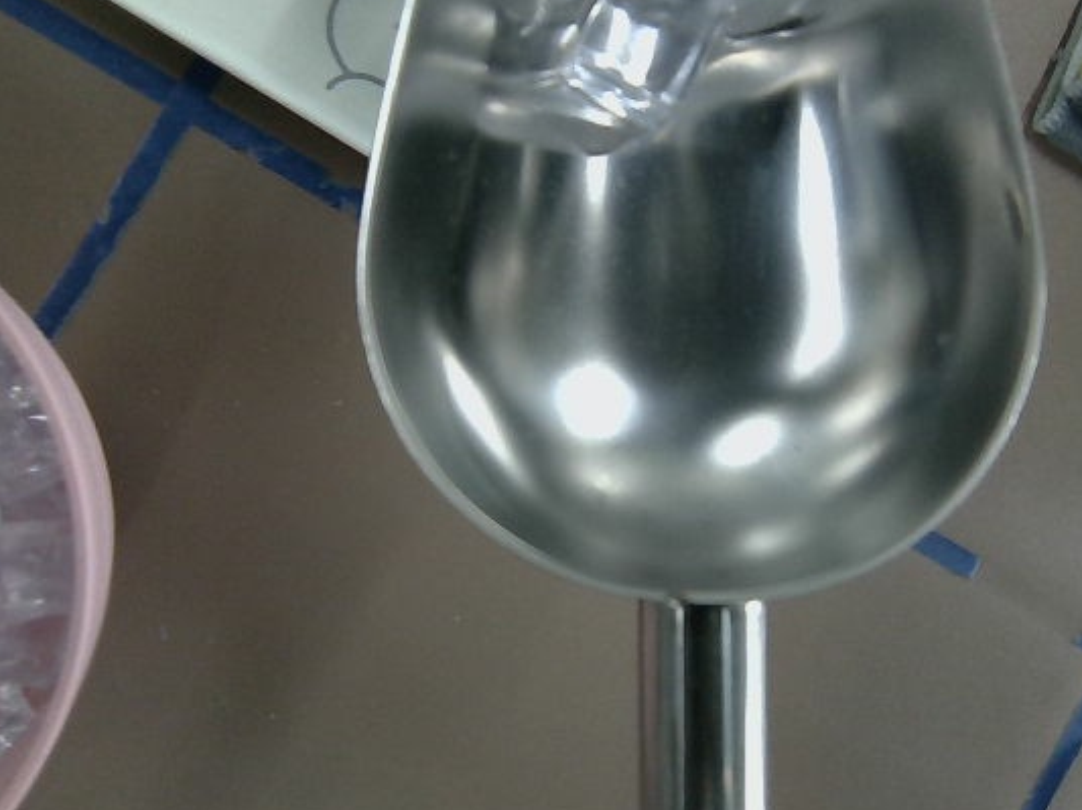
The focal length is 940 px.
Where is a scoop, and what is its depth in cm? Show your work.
Location: (707, 360)
Opposite edges: (384, 399), (1022, 399)
Span in pixels = 1022 - 384 = 638 px
Real span ~ 9.2 cm
Distance from the camera = focal length * real span / span in pixels = 940 * 9.2 / 638 = 13.6 cm
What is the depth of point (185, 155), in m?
0.305
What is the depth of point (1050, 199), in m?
0.353
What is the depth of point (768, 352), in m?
0.140
